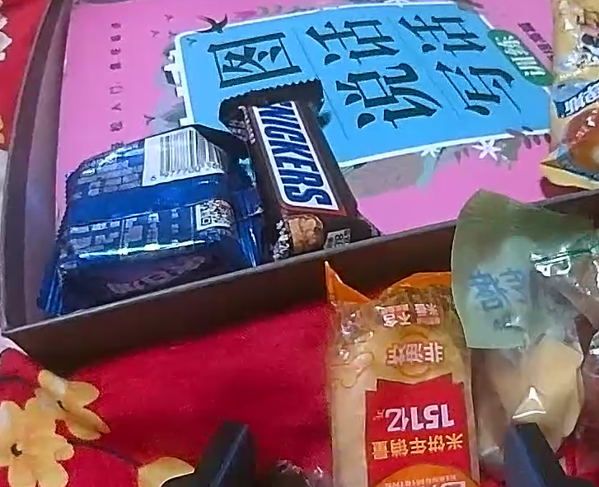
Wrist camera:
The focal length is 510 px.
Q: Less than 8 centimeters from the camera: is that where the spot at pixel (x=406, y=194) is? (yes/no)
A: no
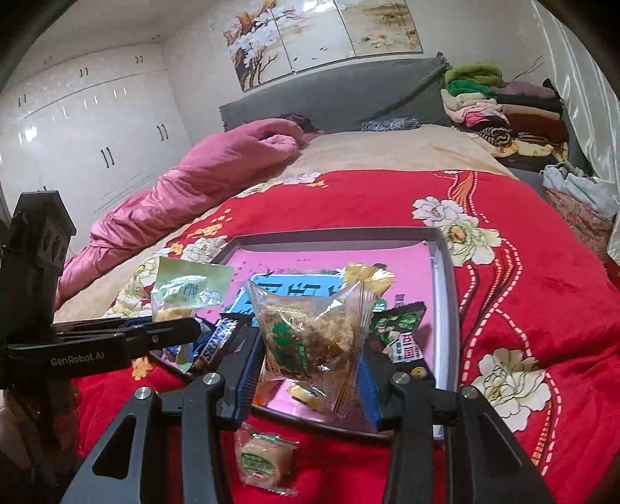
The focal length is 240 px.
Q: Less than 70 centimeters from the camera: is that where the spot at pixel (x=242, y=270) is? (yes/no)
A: yes
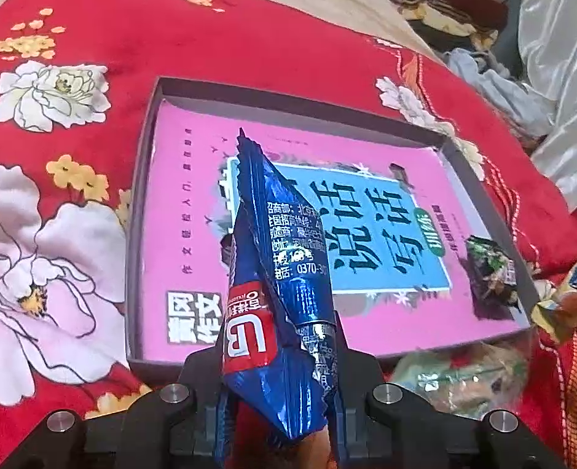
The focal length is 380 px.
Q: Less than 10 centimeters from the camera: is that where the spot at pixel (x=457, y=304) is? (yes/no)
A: no
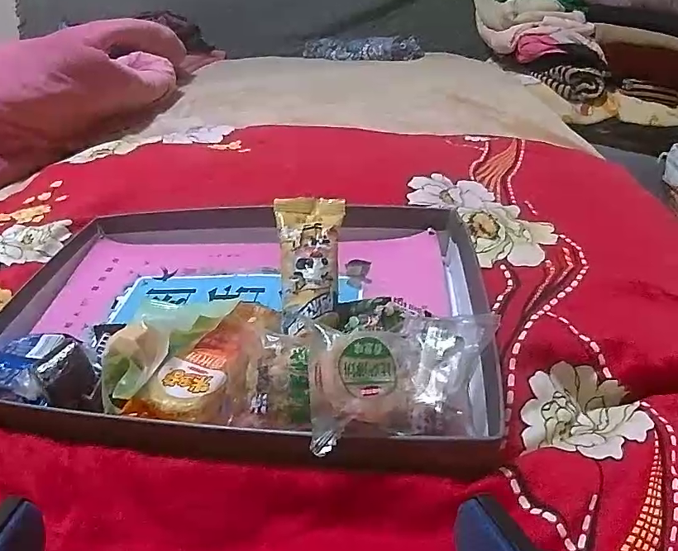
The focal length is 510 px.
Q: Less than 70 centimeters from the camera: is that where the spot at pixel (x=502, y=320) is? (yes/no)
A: yes
